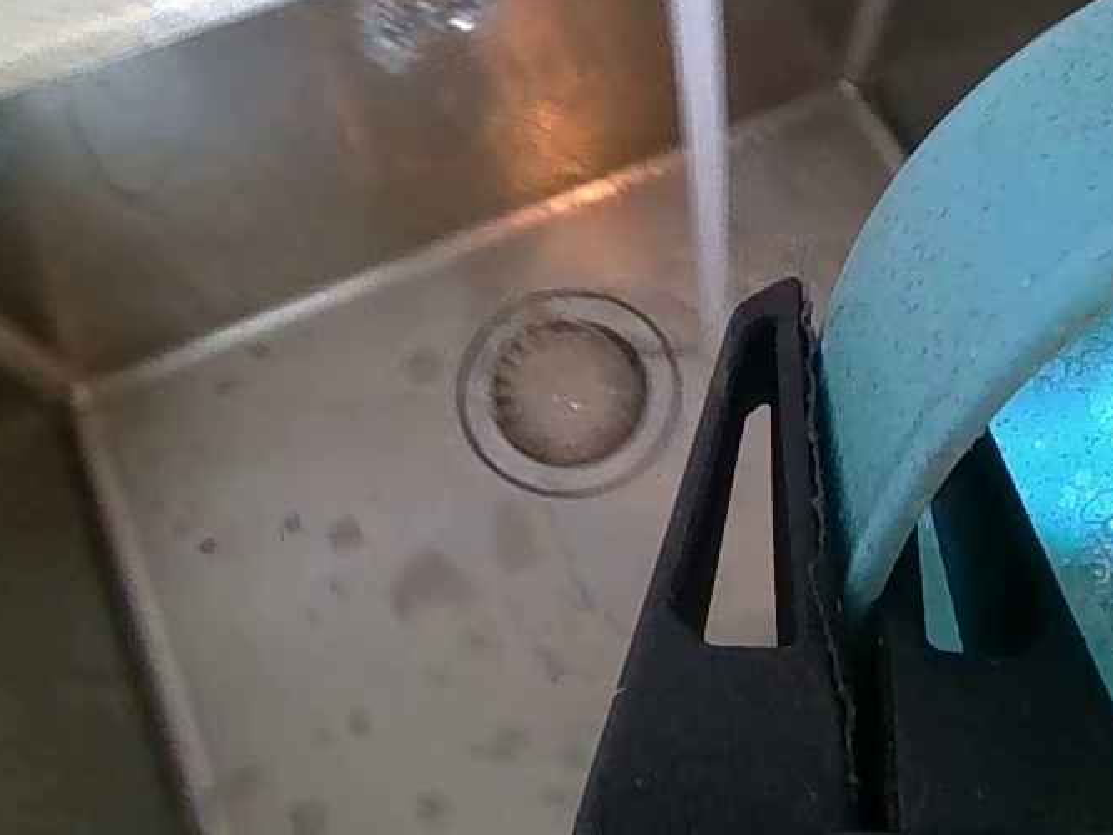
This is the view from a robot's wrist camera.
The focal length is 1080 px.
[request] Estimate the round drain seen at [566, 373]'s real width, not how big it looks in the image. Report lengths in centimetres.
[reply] 11.8 cm.
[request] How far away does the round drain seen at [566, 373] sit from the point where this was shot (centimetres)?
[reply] 58.5 cm.
